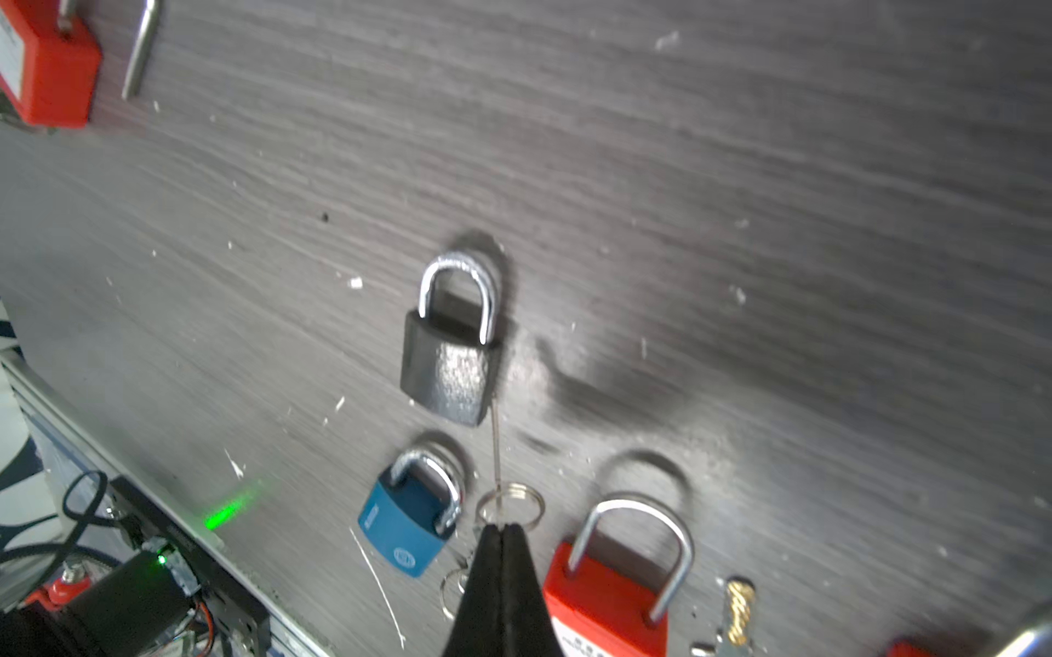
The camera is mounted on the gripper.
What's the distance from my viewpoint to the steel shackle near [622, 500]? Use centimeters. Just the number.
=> 11
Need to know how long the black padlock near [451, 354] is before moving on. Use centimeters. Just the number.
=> 5
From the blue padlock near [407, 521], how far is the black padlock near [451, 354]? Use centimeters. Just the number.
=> 7
